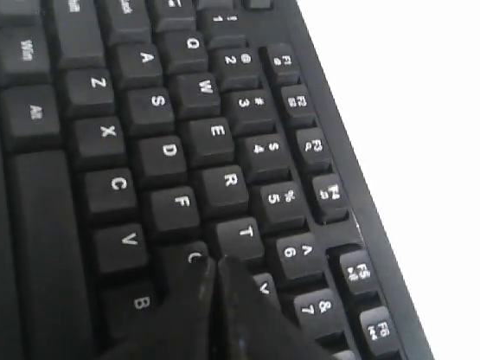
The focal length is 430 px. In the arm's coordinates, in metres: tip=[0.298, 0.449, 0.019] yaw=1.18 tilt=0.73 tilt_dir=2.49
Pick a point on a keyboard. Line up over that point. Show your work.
Keyboard: pixel (127, 138)
Spot straight below the gripper: (207, 312)
Gap right in the picture ~ -0.027 m
Gap up in the picture ~ 0.056 m
Picture right, in the arm's axes = (cos(yaw), sin(yaw)) = (cos(1.18), sin(1.18)) = (0.381, 0.925)
Picture up, in the arm's axes = (-sin(yaw), cos(yaw)) = (-0.925, 0.381)
Move = gap right * picture right + gap up * picture up = -0.027 * (0.381, 0.925) + 0.056 * (-0.925, 0.381) = (-0.062, -0.004) m
New position = tip + move = (0.298, 0.449) + (-0.062, -0.004) = (0.236, 0.445) m
Distance to move = sqrt((-0.062)**2 + (-0.004)**2) = 0.062 m
Already lined up (within 0.02 m)? 0.062 >= 0.02, so no
